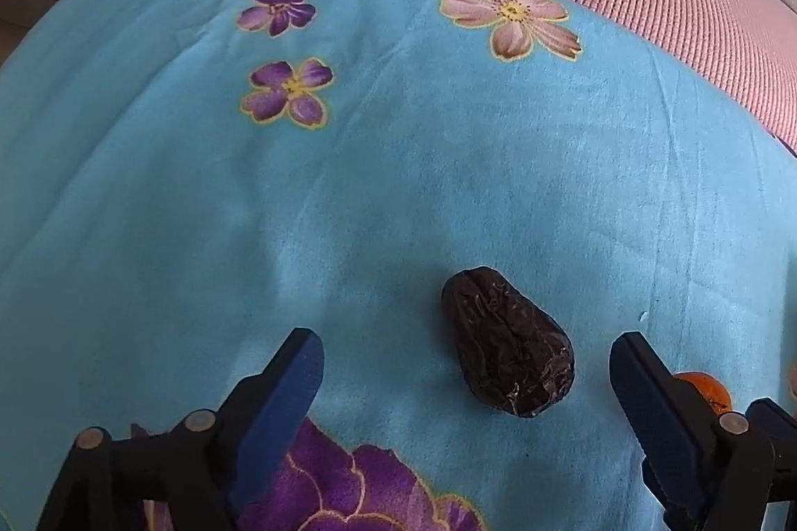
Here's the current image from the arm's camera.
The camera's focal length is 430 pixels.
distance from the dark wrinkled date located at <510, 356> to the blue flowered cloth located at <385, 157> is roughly 9 centimeters
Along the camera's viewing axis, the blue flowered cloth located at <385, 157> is 17 centimeters out.
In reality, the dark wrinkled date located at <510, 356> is 3 centimeters wide.
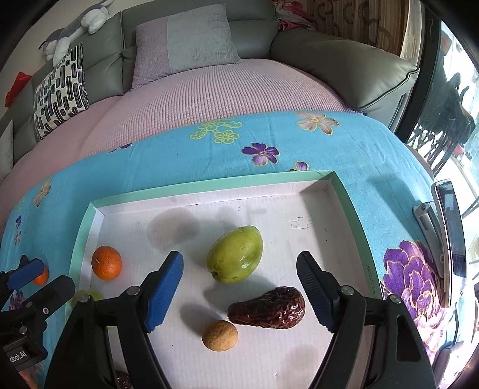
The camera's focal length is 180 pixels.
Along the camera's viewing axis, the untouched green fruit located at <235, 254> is 13 centimeters out.
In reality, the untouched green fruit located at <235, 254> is 5 centimeters wide.
